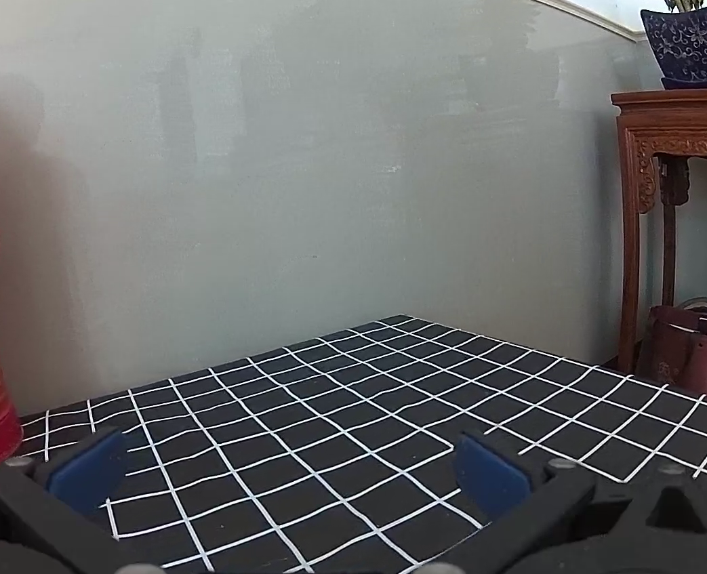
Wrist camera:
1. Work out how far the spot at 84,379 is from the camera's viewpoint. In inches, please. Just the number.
19.4
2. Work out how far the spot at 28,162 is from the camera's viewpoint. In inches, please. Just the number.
17.3
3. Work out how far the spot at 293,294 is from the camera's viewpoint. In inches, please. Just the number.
24.6
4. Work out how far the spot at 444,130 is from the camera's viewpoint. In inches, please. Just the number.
29.0
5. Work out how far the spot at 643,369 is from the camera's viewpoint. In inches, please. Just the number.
34.6
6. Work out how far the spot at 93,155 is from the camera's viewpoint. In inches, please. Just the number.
18.9
